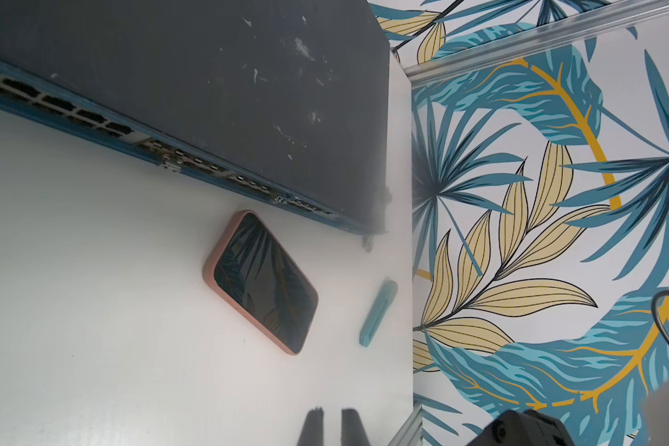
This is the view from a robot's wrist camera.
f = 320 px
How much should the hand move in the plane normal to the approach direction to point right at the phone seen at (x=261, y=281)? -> 6.4 centimetres to the left, 7.9 centimetres down
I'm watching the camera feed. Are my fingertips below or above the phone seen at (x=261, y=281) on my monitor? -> below
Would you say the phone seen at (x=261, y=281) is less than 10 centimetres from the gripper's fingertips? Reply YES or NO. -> NO
